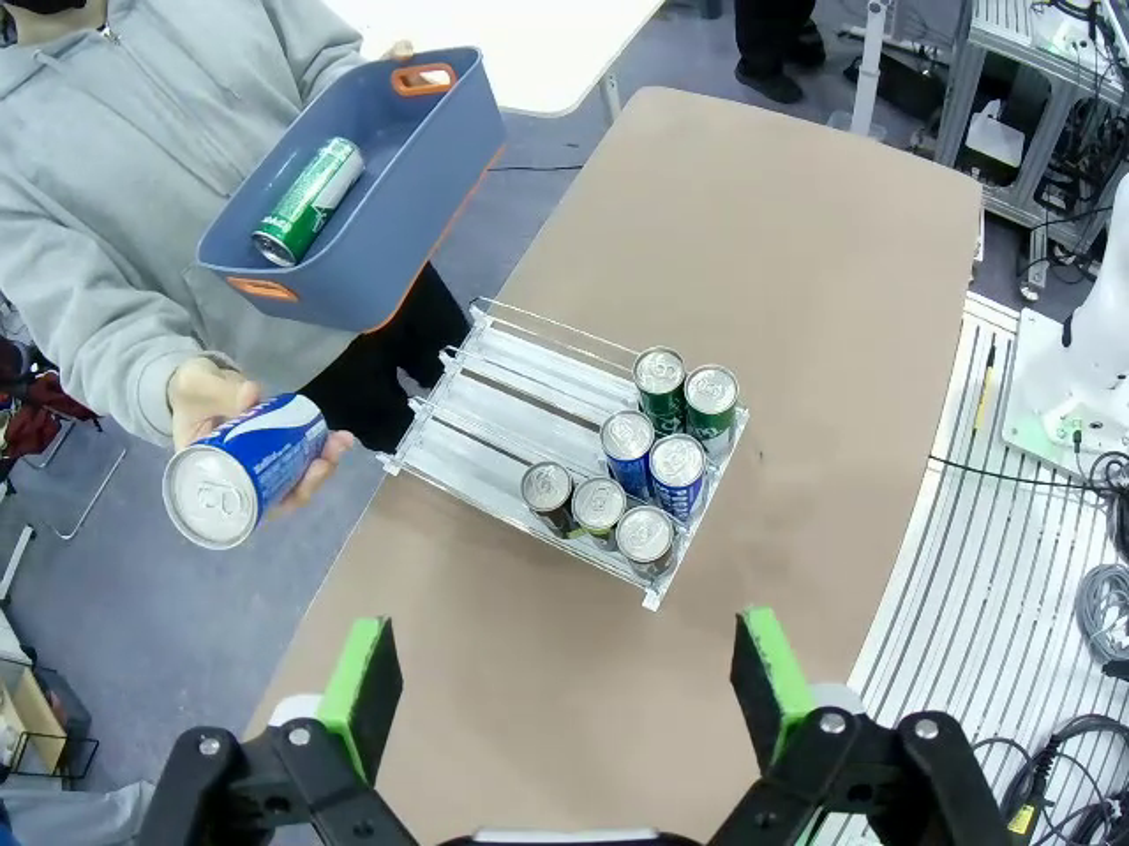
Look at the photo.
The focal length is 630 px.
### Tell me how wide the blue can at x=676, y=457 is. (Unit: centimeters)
4.6 centimeters

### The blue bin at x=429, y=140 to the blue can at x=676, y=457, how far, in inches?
14.1 inches

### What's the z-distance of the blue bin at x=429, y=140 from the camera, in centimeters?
50.2 centimeters

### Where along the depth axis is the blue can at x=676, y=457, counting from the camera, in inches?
22.5 inches

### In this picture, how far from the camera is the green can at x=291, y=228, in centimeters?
53.5 centimeters

